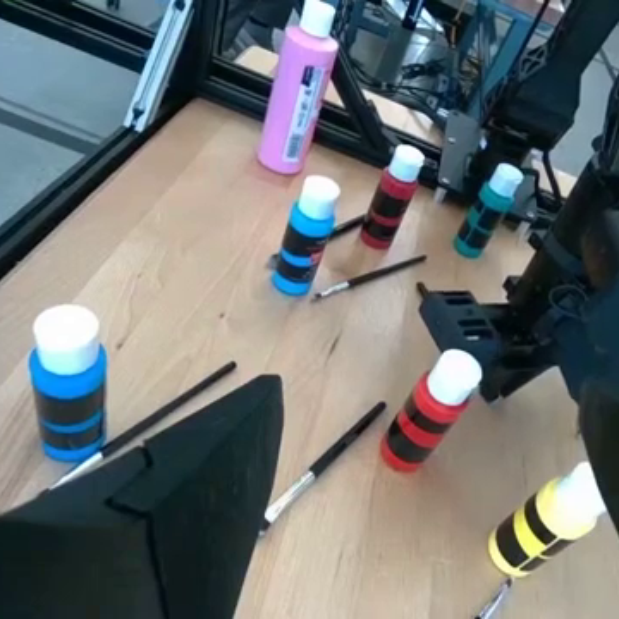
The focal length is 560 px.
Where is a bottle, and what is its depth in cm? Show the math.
Location: (310, 49)
Endpoints: (274, 80), (324, 93)
Apparent size = sqrt((324 - 274)**2 + (93 - 80)**2) = 52 px
Real size ~ 4.8 cm
Distance from the camera = focal length * real size / apparent size = 560 * 4.8 / 52 = 51.7 cm
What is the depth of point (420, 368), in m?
0.454
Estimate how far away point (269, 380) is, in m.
0.102
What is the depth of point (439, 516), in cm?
36.7
